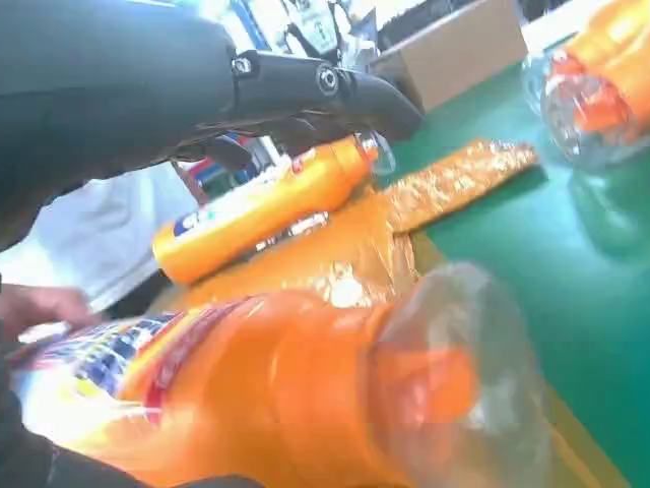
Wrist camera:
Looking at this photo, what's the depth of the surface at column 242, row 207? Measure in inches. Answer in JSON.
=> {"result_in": 18.8}
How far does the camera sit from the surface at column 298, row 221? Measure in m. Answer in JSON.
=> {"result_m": 0.490}
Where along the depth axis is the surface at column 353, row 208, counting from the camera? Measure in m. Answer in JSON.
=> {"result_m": 0.460}
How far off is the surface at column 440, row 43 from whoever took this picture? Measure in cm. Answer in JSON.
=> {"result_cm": 77.0}
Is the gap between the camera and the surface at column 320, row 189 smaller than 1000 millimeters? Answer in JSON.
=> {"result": true}
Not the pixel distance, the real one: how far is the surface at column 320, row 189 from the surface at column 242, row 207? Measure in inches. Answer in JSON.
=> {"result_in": 3.5}
